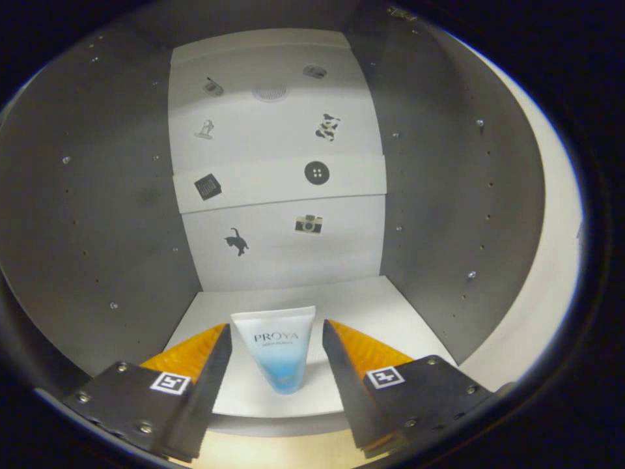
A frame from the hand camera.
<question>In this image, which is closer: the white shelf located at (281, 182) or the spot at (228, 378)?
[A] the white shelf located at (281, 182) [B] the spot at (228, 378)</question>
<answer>B</answer>
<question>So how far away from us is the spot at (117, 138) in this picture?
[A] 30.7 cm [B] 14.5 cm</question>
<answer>B</answer>
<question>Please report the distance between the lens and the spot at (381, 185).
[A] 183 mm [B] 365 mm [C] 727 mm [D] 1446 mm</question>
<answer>B</answer>
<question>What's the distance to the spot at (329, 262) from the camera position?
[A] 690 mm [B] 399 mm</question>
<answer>B</answer>
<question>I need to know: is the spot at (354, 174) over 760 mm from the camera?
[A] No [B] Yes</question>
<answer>A</answer>
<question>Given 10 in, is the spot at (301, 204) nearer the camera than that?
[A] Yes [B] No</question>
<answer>B</answer>
